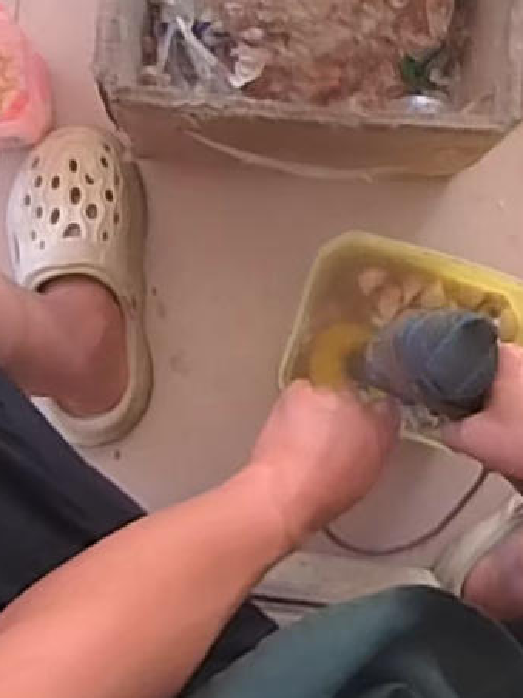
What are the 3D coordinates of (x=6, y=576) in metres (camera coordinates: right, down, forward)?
(-0.115, 0.102, 0.433)

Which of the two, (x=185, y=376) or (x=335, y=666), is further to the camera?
(x=185, y=376)

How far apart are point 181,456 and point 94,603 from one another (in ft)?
1.483

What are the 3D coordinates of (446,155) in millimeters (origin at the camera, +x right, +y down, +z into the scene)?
(150, -157, 677)

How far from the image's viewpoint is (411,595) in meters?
0.434

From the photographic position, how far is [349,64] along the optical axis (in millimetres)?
763

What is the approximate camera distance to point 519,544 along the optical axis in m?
0.760

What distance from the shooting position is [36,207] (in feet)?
2.555

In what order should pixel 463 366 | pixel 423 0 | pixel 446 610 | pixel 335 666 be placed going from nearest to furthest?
pixel 335 666, pixel 446 610, pixel 463 366, pixel 423 0

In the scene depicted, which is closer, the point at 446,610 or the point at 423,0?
the point at 446,610

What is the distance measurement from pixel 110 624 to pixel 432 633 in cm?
17.0

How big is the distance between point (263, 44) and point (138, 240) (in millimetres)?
214

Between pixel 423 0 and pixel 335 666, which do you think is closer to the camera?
pixel 335 666

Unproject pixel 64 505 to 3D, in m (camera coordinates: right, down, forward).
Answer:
(-0.097, 0.076, 0.464)

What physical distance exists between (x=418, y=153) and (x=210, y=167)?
22.7 cm

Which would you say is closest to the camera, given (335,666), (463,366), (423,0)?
(335,666)

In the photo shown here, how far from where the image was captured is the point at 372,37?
2.480ft

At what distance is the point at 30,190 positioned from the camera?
78.3 cm

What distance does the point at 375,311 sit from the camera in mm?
689

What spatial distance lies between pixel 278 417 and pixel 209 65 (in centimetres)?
33.3

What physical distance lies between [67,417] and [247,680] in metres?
0.431

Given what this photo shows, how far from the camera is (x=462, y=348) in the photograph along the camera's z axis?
509 mm

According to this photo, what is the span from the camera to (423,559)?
819 mm
